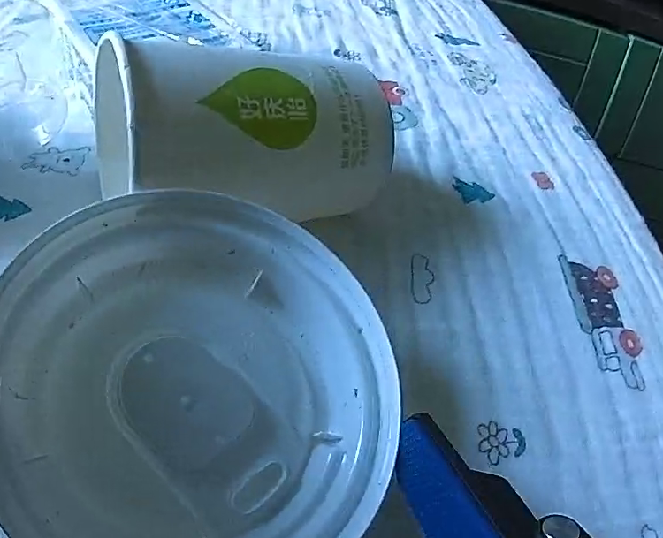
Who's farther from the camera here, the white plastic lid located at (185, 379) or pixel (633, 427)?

Pixel (633, 427).

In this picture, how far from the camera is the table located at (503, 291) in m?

Approximately 0.185m.

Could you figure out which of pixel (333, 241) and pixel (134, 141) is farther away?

The farther one is pixel (333, 241).

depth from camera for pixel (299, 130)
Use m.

The camera is 0.145m from pixel (299, 130).

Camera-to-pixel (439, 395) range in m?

Roughly 0.153m.

